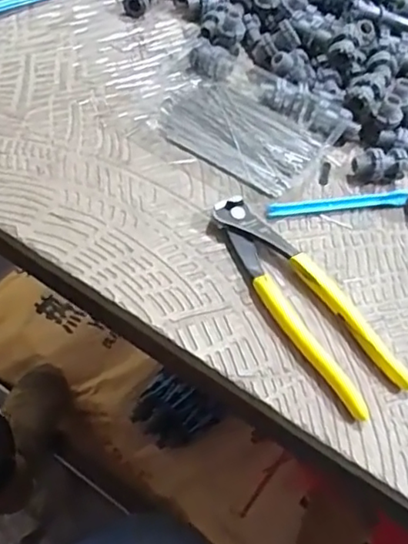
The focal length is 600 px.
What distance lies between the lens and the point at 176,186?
436 millimetres

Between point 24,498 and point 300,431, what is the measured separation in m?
0.68

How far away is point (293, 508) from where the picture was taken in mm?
880

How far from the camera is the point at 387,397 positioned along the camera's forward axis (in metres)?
0.37

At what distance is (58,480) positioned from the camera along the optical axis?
1.01 meters

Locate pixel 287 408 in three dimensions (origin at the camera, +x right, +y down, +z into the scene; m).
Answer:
(0.048, 0.079, 0.354)

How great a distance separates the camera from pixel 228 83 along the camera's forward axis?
1.634ft

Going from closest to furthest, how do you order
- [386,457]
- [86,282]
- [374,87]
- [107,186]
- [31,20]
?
[386,457], [86,282], [107,186], [374,87], [31,20]

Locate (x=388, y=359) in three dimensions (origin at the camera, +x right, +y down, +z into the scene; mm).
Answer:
(112, 53, 374)

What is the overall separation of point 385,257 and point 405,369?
0.288 feet

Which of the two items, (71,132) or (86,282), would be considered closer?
(86,282)

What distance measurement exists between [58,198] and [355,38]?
28.1 cm

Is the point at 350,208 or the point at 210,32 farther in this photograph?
the point at 210,32

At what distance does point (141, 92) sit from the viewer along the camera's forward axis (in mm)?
487

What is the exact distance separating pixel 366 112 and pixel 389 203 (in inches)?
3.03

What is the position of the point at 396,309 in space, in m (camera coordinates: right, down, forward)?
(0.127, 0.024, 0.403)

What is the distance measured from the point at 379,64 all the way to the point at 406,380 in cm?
26.0

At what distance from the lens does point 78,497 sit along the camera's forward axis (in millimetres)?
999

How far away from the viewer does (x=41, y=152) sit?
0.43 m

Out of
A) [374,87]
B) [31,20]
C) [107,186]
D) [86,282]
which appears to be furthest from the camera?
[31,20]

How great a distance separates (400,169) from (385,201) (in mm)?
30

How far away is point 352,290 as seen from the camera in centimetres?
40.5

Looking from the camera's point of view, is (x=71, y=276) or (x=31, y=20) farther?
(x=31, y=20)
